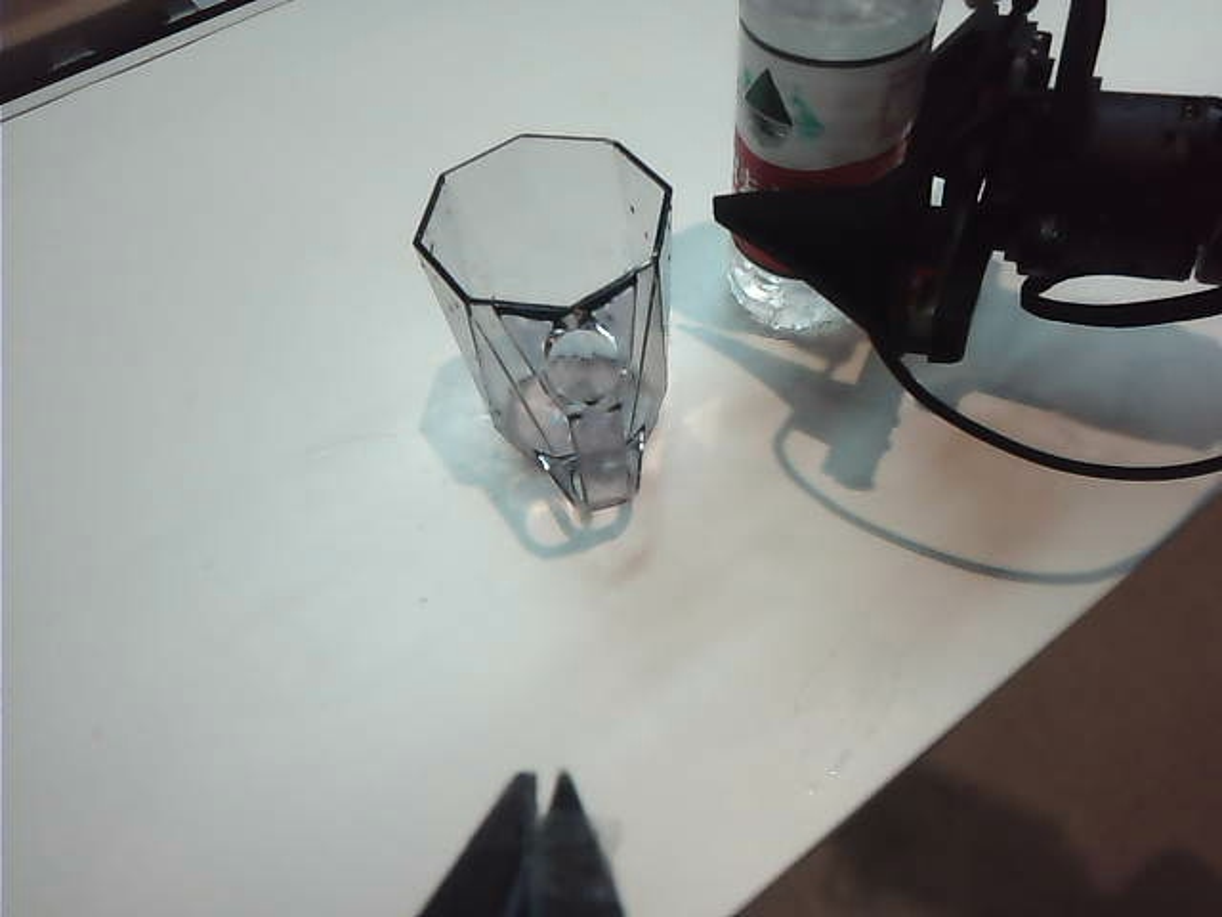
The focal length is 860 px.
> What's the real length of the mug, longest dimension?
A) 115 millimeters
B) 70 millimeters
A
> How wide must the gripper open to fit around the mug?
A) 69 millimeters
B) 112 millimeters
A
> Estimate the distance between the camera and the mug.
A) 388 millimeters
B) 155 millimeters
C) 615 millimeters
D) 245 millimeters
D
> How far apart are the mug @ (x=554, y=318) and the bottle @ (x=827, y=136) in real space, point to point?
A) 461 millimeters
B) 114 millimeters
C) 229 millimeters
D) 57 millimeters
B
